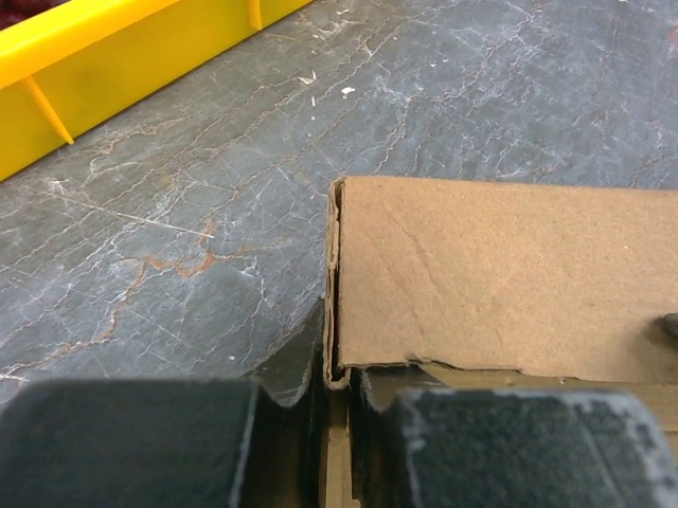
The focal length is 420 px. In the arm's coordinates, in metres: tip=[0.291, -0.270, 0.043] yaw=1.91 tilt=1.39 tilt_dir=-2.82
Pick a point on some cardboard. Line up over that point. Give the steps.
Cardboard: pixel (549, 280)
Going straight down, the gripper lands at: (339, 309)
Offset right in the picture ≈ 0.043 m
Offset up in the picture ≈ -0.015 m, ignoring height (the point only appears above the landing spot because of the viewpoint)
Picture right, in the arm's axes = (cos(yaw), sin(yaw)) = (cos(1.91), sin(1.91)) = (-0.333, 0.943)
Picture up, in the arm's axes = (-sin(yaw), cos(yaw)) = (-0.943, -0.333)
Move = offset right · picture right + offset up · picture up = 0.043 · (-0.333, 0.943) + (-0.015) · (-0.943, -0.333) = (0.000, 0.046) m
Target = tip + move = (0.291, -0.270) + (0.000, 0.046) = (0.291, -0.224) m
Distance to move = √(0.000² + 0.046²) = 0.046 m
Lined up already (within 0.02 m)? 0.046 ≥ 0.02, so no
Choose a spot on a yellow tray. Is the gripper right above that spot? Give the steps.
Yellow tray: pixel (78, 62)
Going straight down, the gripper lands at: (339, 309)
Offset right in the picture ≈ -0.114 m
Offset up in the picture ≈ 0.101 m
Picture right, in the arm's axes = (cos(yaw), sin(yaw)) = (cos(1.91), sin(1.91)) = (-0.333, 0.943)
Picture up, in the arm's axes = (-sin(yaw), cos(yaw)) = (-0.943, -0.333)
Move = offset right · picture right + offset up · picture up = -0.114 · (-0.333, 0.943) + 0.101 · (-0.943, -0.333) = (-0.057, -0.141) m
Target = tip + move = (0.291, -0.270) + (-0.057, -0.141) = (0.234, -0.411) m
Distance to move = √((-0.057)² + (-0.141)²) = 0.152 m
Lined up (within 0.02 m)? 0.152 ≥ 0.02, so no
